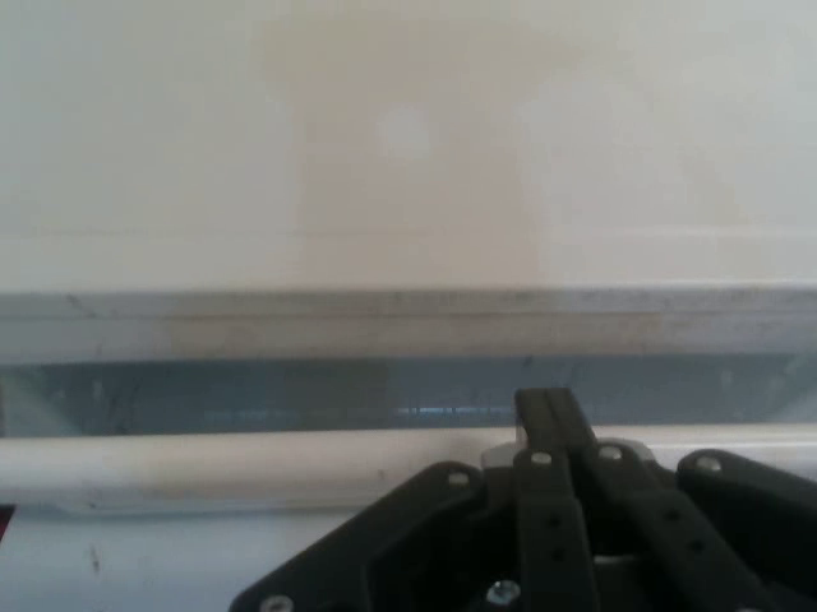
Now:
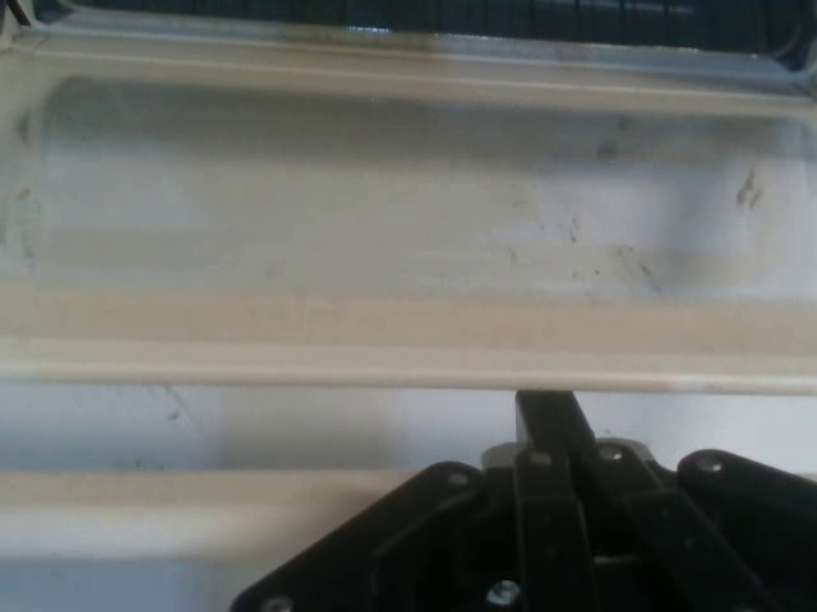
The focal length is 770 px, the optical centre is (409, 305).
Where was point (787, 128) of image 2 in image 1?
hidden
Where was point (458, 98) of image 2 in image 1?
hidden
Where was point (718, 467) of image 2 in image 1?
on the gripper
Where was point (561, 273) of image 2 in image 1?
out of view
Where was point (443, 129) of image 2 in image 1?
hidden
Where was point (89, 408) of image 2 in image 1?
out of view
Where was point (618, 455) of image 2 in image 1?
on the gripper
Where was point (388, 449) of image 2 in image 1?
out of view
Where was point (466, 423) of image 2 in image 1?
out of view
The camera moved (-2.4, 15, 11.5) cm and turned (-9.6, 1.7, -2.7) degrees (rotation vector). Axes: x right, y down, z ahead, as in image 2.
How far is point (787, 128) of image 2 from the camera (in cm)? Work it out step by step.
Match in image 1: hidden, so can't triangulate
Depth by eye: about 42.7 cm
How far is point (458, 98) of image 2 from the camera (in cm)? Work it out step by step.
Match in image 1: hidden, so can't triangulate
Depth by eye: about 41.0 cm
